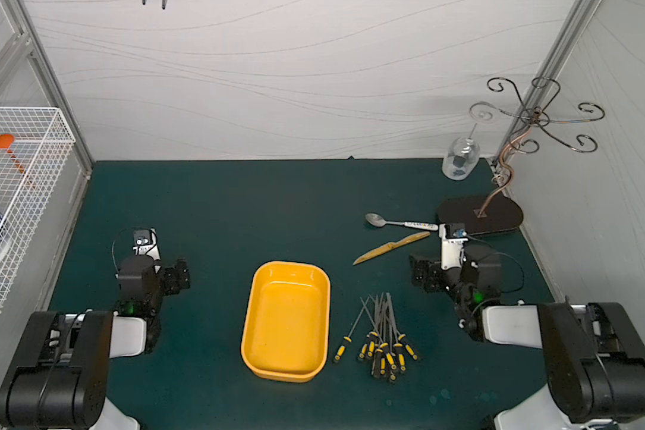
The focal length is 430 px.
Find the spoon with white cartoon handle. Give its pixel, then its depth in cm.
(370, 218), 109.5 cm
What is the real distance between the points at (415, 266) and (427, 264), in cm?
2.6
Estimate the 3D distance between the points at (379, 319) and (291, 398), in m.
0.246
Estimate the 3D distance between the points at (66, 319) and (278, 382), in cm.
44.5
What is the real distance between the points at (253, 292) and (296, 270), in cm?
10.2
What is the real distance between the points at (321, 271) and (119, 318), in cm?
44.6
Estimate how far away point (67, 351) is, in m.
0.523
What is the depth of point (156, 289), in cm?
77.3
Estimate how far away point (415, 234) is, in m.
1.065
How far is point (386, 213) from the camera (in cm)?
111.9
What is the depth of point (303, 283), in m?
0.975
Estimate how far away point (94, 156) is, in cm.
124.8
